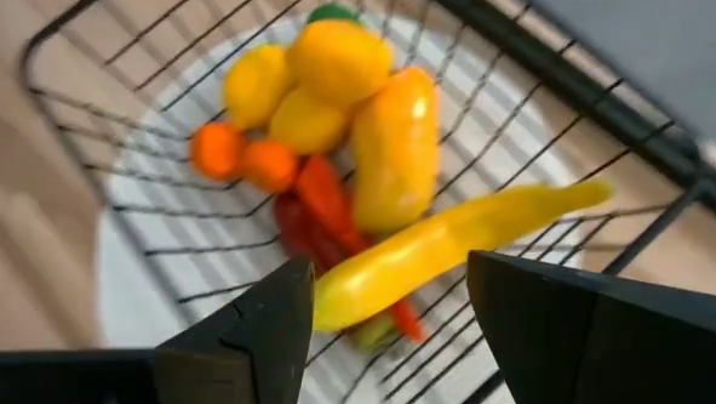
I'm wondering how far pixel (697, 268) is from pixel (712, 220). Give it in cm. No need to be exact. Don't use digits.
four centimetres
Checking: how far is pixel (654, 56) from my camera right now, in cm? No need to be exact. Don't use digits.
thirty-one centimetres
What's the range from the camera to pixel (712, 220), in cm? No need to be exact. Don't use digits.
twenty-eight centimetres
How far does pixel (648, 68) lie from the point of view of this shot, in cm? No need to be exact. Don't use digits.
thirty-one centimetres
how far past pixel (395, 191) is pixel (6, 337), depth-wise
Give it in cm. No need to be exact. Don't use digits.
six centimetres
